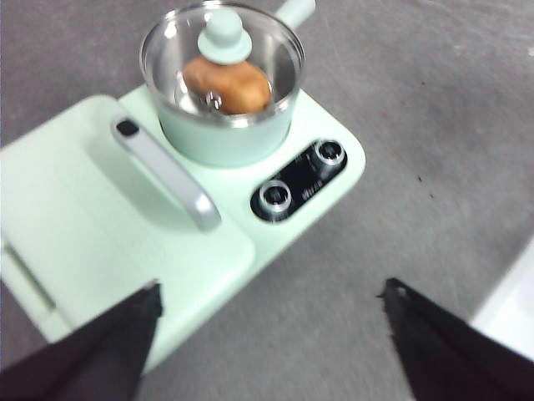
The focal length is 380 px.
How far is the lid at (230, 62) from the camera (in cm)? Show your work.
Physical size ~ 15.7 cm
Endpoints: (141, 46), (301, 76)
Size in the image = sqrt((301 - 141)**2 + (76 - 46)**2) = 163 px
Depth = focal length * physical size / size in the image = 380 * 15.7 / 163 = 36.6 cm
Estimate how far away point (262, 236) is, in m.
0.394
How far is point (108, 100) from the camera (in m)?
0.410
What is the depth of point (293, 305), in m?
0.424
